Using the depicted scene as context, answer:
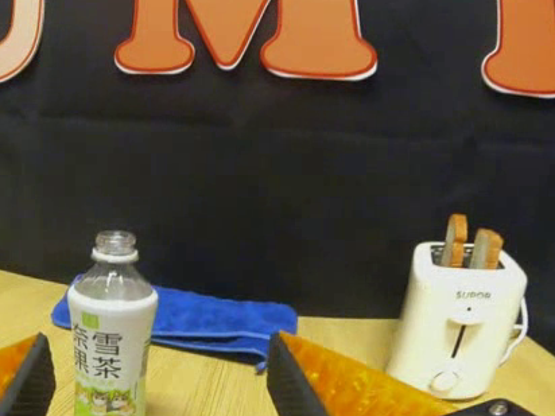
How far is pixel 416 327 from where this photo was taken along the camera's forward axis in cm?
36.4

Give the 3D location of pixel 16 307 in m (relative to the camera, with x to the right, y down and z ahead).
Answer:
(-0.332, 0.163, 0.485)

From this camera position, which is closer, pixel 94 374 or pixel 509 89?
pixel 94 374

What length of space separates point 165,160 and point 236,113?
114 millimetres

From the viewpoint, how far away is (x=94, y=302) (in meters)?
0.216

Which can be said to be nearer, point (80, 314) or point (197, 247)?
point (80, 314)

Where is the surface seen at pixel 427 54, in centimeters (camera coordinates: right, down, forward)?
(18.8, -19.2, 46.2)

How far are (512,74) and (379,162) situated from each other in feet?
0.698

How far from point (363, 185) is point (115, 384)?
37.3 centimetres

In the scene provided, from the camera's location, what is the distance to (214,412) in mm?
343

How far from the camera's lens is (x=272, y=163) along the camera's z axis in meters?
0.514

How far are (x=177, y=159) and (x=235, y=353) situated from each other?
0.906 ft

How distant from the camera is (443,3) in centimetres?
44.7

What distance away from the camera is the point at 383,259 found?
0.534 metres

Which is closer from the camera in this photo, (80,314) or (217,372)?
(80,314)

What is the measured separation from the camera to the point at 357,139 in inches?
19.50

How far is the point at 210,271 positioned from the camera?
561 mm

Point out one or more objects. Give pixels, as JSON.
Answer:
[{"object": "water bottle", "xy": [111, 372]}]
